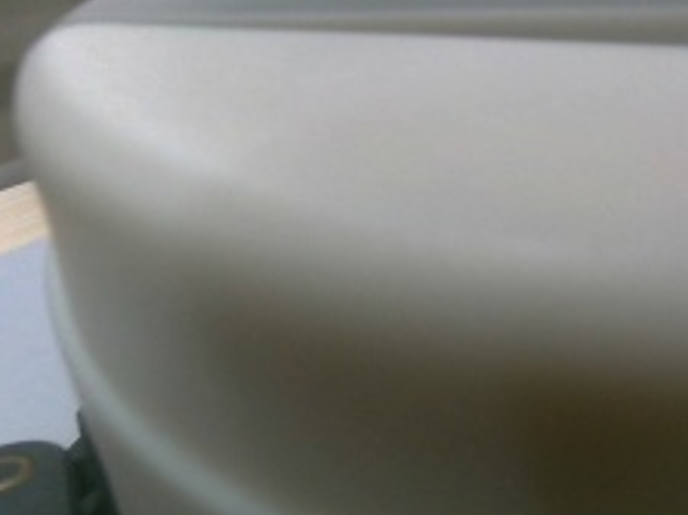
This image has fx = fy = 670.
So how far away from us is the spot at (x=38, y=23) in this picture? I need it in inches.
53.1 inches
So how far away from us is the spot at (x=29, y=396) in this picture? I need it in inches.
8.4 inches
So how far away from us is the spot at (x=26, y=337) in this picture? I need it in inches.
9.3 inches
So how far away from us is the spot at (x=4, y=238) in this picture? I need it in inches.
13.4 inches
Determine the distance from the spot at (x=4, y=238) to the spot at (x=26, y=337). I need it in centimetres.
12.0 centimetres
